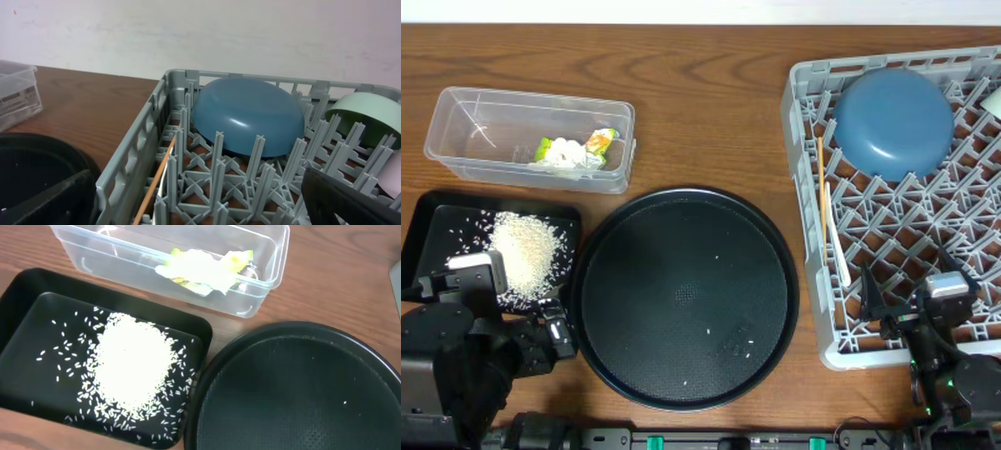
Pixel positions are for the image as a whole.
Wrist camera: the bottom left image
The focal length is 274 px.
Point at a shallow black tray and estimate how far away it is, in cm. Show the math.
Position in the image: (17, 365)
Edges: (64, 424), (101, 288)
Size in the image = √((101 - 64)² + (424 - 288)²) = 141 px
True size ≈ 19.0 cm
Distance from the camera = focal length · true size / size in the image = 274 · 19.0 / 141 = 36.9 cm
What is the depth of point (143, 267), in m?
0.377
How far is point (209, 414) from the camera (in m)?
0.376
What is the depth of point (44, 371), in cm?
35.8
